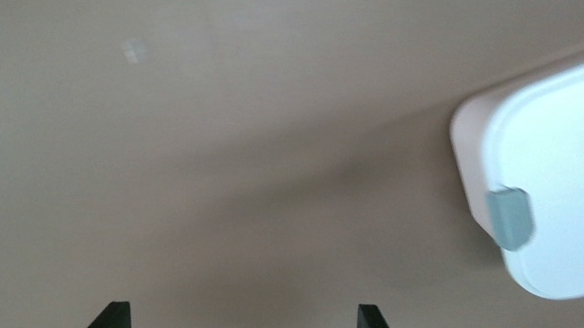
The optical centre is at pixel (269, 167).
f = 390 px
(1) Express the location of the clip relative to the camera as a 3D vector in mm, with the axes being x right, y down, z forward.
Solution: (242, 50, 380)
